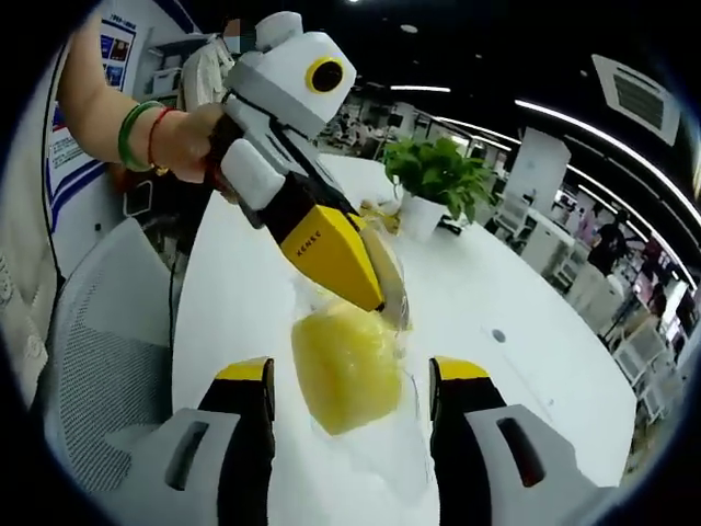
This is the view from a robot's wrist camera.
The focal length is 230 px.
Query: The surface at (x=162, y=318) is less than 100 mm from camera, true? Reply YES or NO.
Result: NO
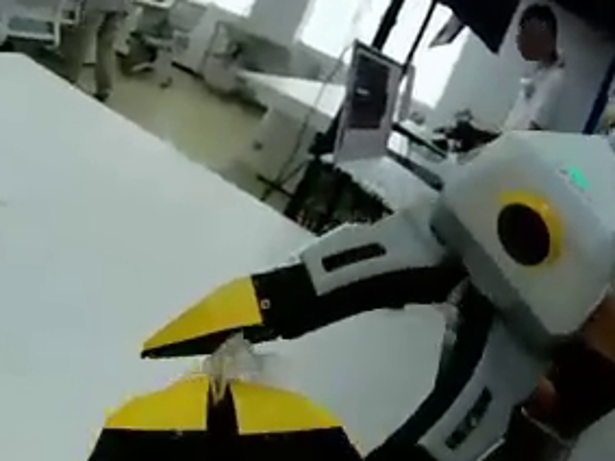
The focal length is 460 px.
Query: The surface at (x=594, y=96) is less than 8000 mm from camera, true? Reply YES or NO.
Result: YES
